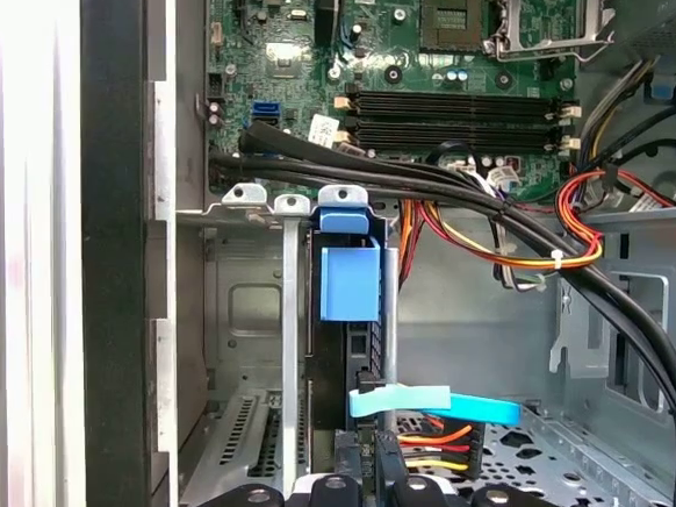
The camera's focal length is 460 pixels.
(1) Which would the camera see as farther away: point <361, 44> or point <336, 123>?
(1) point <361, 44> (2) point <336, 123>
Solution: (1) point <361, 44>
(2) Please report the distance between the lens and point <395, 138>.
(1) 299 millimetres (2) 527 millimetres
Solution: (1) 299 millimetres
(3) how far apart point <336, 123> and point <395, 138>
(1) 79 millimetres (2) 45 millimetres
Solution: (1) 79 millimetres
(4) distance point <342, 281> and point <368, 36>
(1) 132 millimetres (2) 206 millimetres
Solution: (2) 206 millimetres
